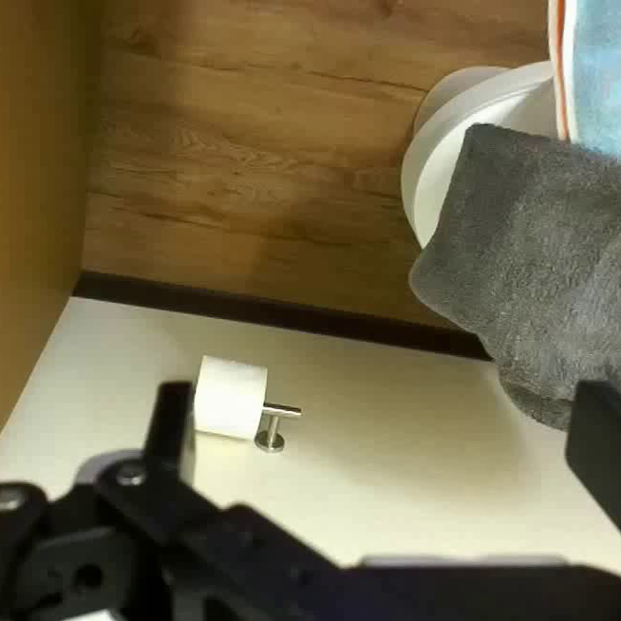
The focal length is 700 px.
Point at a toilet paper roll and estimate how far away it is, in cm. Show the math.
Location: (229, 395)
Edges: (222, 434), (236, 361)
Apparent size = sqrt((236 - 222)**2 + (434 - 361)**2) = 74 px
True size ~ 11.3 cm
Depth = focal length * true size / apparent size = 700 * 11.3 / 74 = 106.9 cm
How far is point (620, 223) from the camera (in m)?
0.638
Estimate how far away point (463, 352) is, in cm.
159.2
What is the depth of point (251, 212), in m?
1.481
